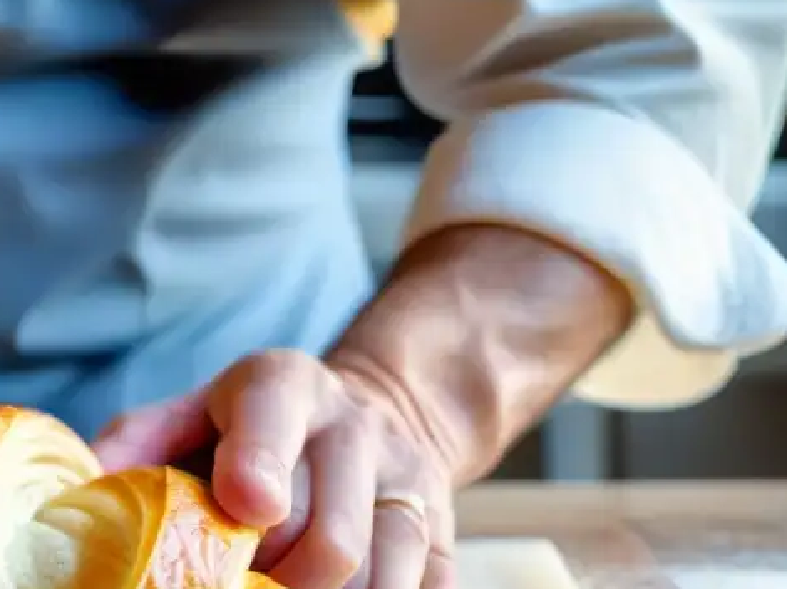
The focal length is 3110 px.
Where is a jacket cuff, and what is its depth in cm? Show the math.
Pixel: (628, 238)
Endpoints: (459, 121), (776, 343)
Apparent size = √((776 − 459)² + (343 − 121)²) = 387 px
True size ≈ 11.8 cm
Depth = focal length × true size ÷ apparent size = 3110 × 11.8 ÷ 387 = 94.8 cm
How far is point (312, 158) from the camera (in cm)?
106.5
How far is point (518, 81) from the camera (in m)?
0.985
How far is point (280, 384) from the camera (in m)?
0.868
